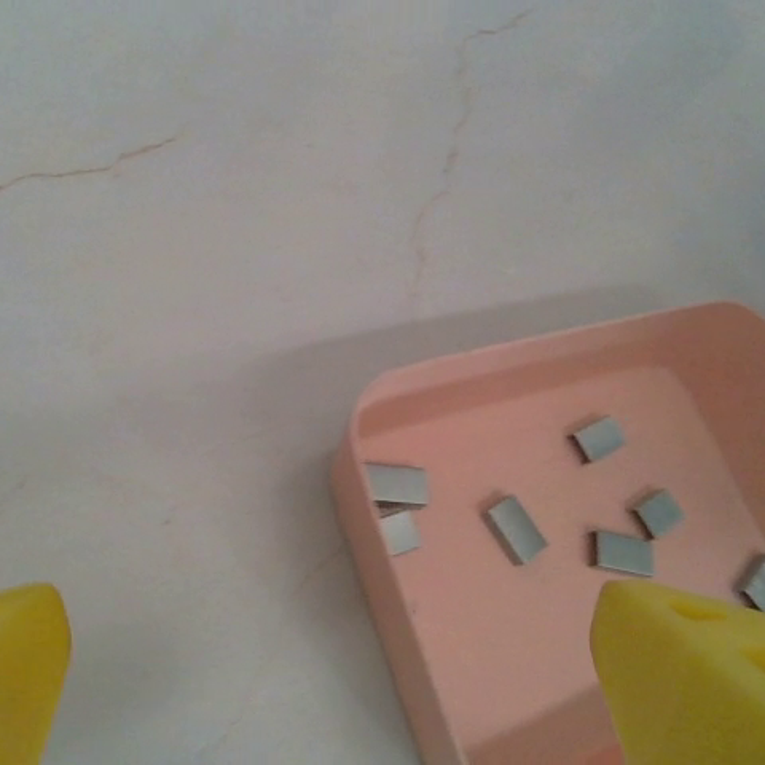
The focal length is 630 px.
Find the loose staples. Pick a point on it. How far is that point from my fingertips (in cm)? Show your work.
Where the fingertips would meet: pixel (330, 614), depth ≈ 9.4 cm
Loose staples: pixel (513, 528), depth ≈ 20.9 cm
Forward = object depth - fingertip depth = 20.9 - 9.4 = 11.5 cm
Right of the fingertips ≈ 6.3 cm
Down from the fingertips ≈ 1.4 cm
Distance = sqrt(forward^2 + right^2 + down^2) = sqrt(11.5^2 + 6.3^2 + 1.4^2) = 13.2 cm
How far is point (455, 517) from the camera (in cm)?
21.0
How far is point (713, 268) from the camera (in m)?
0.30
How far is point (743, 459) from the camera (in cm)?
24.6
